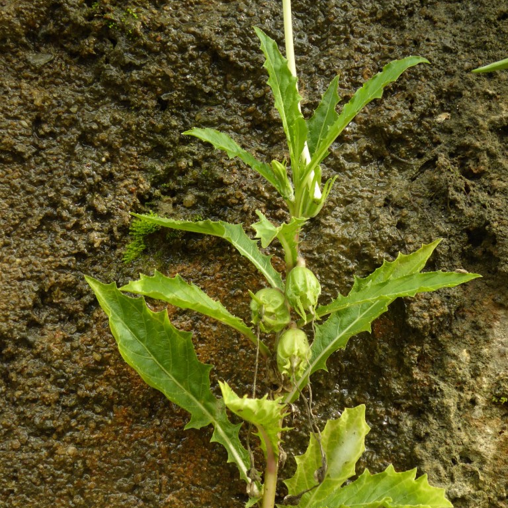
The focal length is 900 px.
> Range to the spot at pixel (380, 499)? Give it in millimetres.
Looks like 335 mm.
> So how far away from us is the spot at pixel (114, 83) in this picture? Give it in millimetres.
It's roughly 436 mm from the lens.
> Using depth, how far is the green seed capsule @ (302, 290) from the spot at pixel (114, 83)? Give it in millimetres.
Estimated: 165 mm.
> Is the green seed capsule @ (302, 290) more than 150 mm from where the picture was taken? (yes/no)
Yes
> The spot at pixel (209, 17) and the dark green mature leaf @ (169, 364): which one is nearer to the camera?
The dark green mature leaf @ (169, 364) sits closer.
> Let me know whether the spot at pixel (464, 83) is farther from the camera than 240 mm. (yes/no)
Yes
